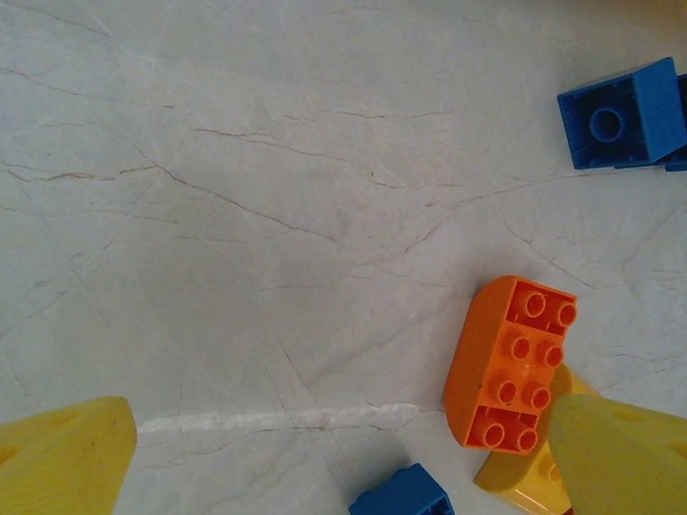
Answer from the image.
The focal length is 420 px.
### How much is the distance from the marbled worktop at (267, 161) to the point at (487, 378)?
Approx. 10.5 cm.

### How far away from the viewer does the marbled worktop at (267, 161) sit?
Approx. 13.2 cm.

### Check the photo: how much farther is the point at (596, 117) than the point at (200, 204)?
Approx. 3.1 cm.

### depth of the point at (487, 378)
Approx. 14.8 cm.

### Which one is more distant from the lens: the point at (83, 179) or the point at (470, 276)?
The point at (470, 276).

